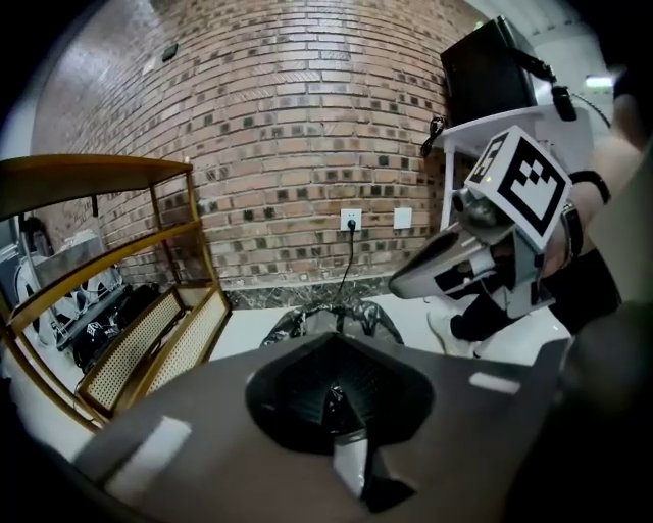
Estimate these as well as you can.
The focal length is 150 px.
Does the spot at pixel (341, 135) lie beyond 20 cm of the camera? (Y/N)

Y

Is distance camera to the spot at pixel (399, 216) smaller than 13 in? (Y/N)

N

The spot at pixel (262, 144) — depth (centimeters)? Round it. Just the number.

47

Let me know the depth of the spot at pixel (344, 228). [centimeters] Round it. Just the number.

63

